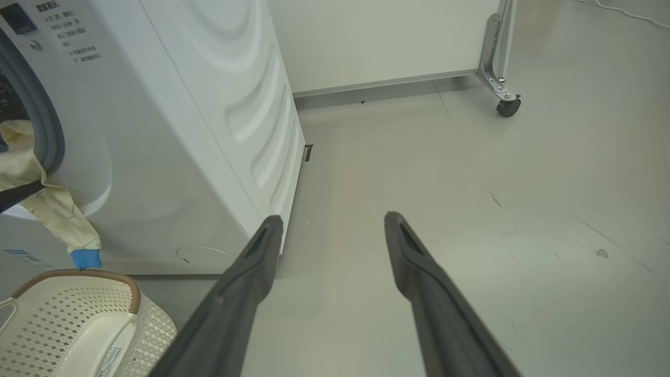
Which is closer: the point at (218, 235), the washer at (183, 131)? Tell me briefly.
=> The closer one is the washer at (183, 131).
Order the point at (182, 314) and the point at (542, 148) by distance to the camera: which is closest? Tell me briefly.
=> The point at (182, 314) is closer to the camera.
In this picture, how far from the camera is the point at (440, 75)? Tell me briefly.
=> Depth: 83.7 centimetres.
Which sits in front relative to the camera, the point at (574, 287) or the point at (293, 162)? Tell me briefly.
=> The point at (574, 287) is the nearer one.
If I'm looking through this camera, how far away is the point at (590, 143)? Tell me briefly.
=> Somewhere near 61.9 centimetres.
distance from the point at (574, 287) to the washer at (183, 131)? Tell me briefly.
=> That's roughly 60.7 centimetres.
